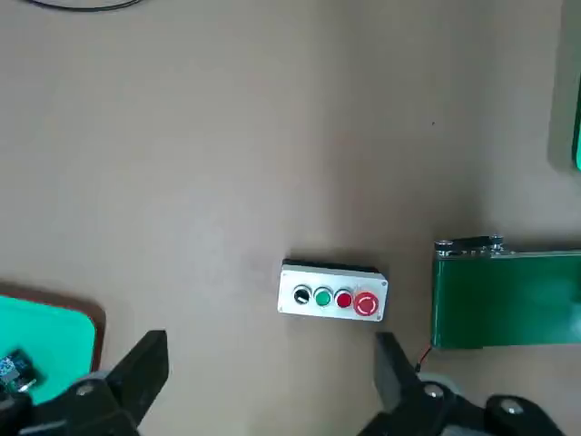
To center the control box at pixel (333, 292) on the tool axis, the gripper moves 6.7 cm right and 10.8 cm down.
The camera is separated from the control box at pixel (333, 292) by 55.4 cm.
